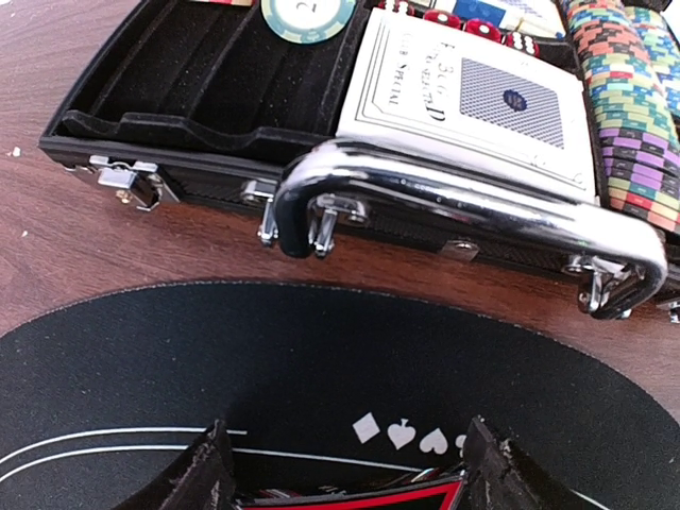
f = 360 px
Operator: Which one is closer up, pixel (404, 194) or pixel (298, 346)?
Robot: pixel (404, 194)
Operator: camera to pixel (255, 437) distance pls
In cm, please. Number only.
Robot: 9.5
Operator: What depth does the camera see pixel (45, 251) at (cm)? Number only.
Robot: 11.3
Operator: I'd like the distance from the camera to pixel (182, 250). In cm, please. Number only.
Robot: 11.5
Operator: How far does pixel (404, 194) sit from pixel (83, 360) (cm)? Number only.
Robot: 11.7
Operator: What is the direct line distance between pixel (182, 250) and pixel (45, 251) (cm)? Number only.
Robot: 6.8
